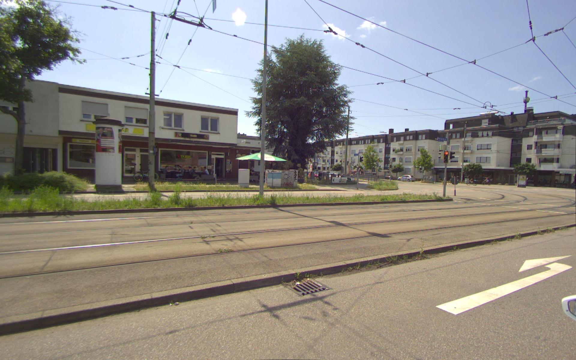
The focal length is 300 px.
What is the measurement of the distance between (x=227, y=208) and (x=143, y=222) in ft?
10.7

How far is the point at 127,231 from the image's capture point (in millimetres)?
6286

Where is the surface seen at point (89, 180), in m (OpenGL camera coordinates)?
(-14.12, 0.13, -20.81)

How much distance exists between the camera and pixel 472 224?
28.9ft

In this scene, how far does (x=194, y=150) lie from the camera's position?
3376 cm

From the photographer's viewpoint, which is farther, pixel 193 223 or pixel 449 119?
pixel 449 119

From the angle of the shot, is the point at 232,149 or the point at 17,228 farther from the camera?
the point at 232,149

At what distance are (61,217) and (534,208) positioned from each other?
1865cm

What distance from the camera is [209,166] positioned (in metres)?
30.0

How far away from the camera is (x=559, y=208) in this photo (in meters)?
14.2

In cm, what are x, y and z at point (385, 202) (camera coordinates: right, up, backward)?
(463, -95, -1428)

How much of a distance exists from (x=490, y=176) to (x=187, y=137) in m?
65.4

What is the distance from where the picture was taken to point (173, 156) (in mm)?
32659

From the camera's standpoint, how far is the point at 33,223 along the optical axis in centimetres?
680

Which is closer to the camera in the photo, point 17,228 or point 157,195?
point 17,228

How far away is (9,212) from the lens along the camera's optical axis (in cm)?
780

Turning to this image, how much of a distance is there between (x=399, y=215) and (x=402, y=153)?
2946 inches

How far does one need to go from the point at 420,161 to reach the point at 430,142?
43.1ft

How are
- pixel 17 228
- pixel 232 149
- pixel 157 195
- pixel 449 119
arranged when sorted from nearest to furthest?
pixel 17 228
pixel 157 195
pixel 232 149
pixel 449 119

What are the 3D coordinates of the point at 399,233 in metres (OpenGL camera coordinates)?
(2.60, -1.18, -7.05)

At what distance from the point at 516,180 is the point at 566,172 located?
1289cm

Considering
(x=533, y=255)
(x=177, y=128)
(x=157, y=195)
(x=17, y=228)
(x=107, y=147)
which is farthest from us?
(x=177, y=128)

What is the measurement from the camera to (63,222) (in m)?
6.94
